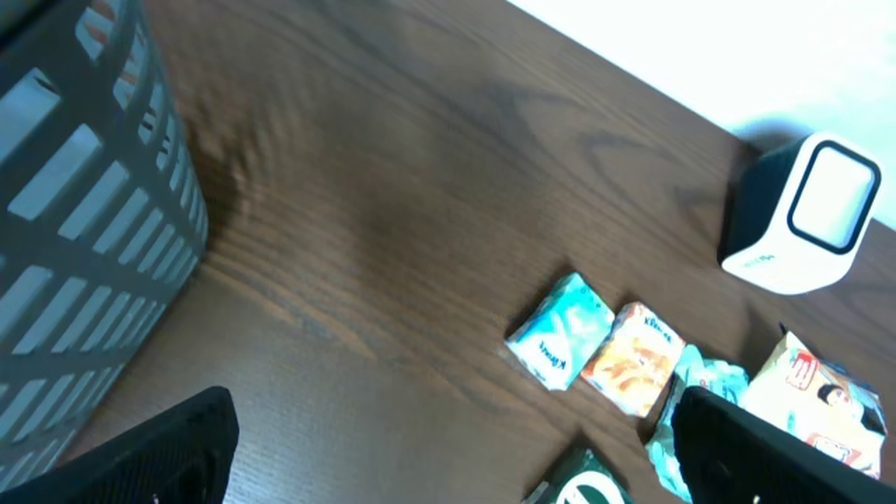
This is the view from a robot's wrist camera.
(1) How much left-right adjustment before the fingers are lined up with the grey slatted basket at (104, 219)? Reply in plain English.
Solution: 0.124 m left.
(2) How far must the end effector move forward until its tips are level with the grey slatted basket? Reply in plain English.
Solution: 0.080 m ahead.
